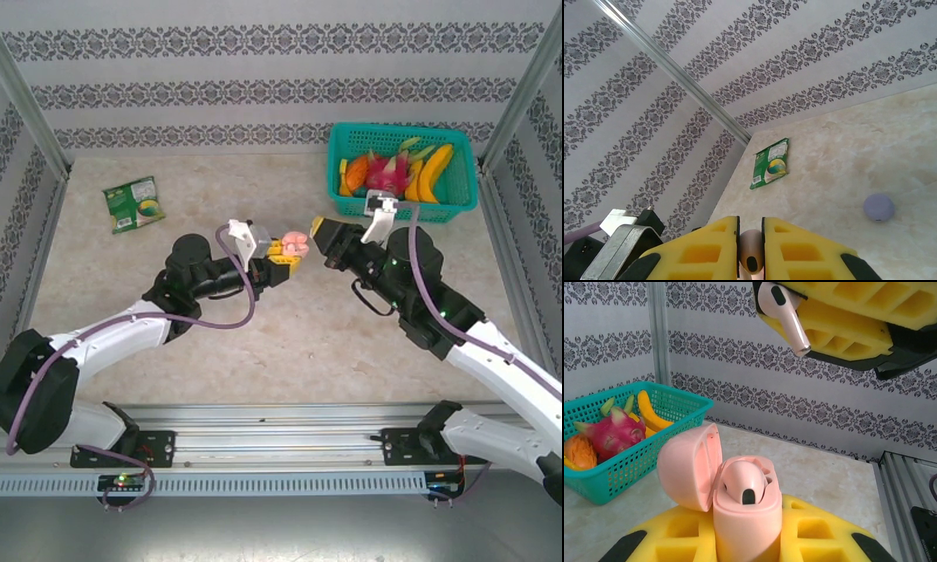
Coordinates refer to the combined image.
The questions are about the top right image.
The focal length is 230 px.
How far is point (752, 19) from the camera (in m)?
0.57
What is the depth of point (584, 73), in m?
0.65
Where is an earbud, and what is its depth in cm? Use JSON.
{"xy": [751, 256], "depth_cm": 8.4}
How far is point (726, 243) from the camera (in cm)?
6.9
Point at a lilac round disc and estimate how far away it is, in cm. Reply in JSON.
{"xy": [879, 207], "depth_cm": 39.5}
